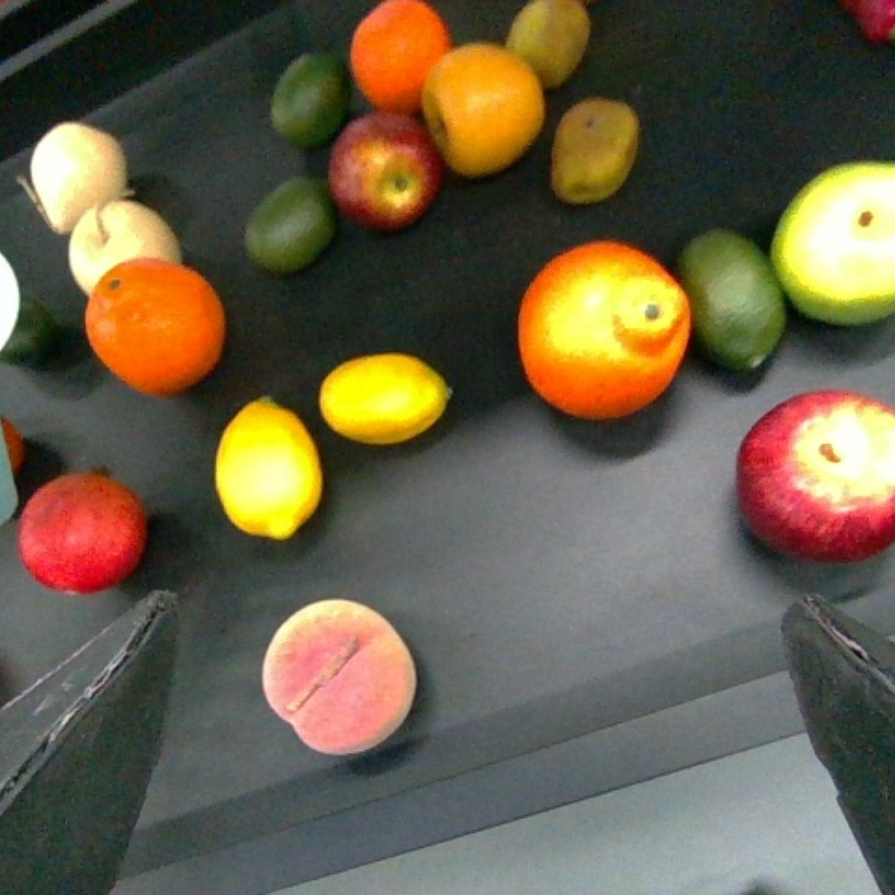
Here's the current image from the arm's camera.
Prompt: Which way to the pomegranate from the tool tip, left or right? Reply in plain English.
Response: left

Prompt: What up/down adjustment of the end effector, in its own frame, centers it on the peach? Reply in plain English.
Response: Go 20.9 centimeters down.

Prompt: Could you work out how far sideways the hand must move to line up with the peach? Reply in plain English.
Response: Maybe 4.6 centimeters left.

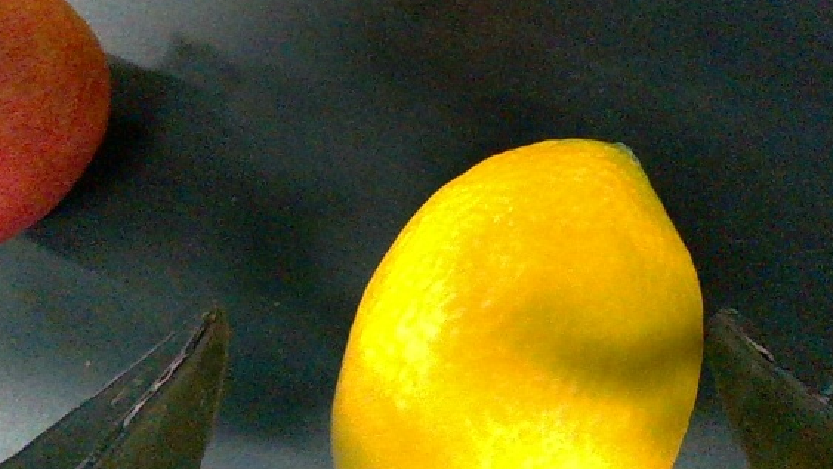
Prompt: Which way to the red pomegranate from the tool tip, left or right? Reply in plain English.
Response: left

Prompt: What up/down adjustment of the end effector, in its own frame, centers it on the red pomegranate? Reply in plain English.
Response: Go 3.8 centimeters up.

Prompt: Could you work out how far sideways the hand must move to line up with the lemon? Reply in plain English.
Response: Maybe 0.6 centimeters right.

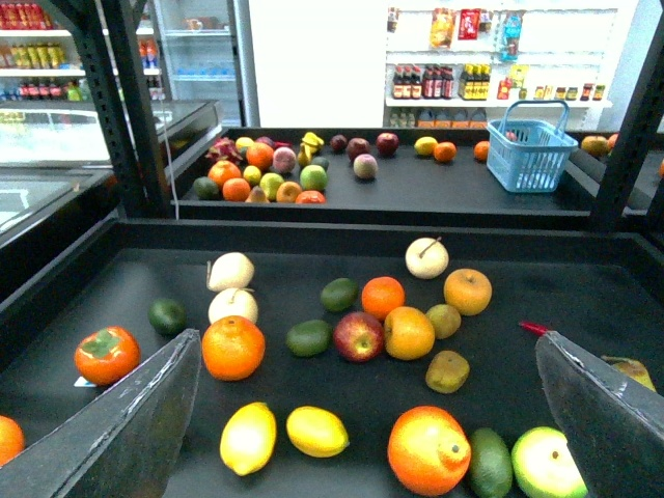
Prompt: Which way to the large orange from the tool tip, left or right? Reply in plain English.
Response: right

Prompt: What up/down adjustment of the end effector, in its own frame, centers it on the large orange? Reply in plain English.
Response: Go 34.8 centimeters down.

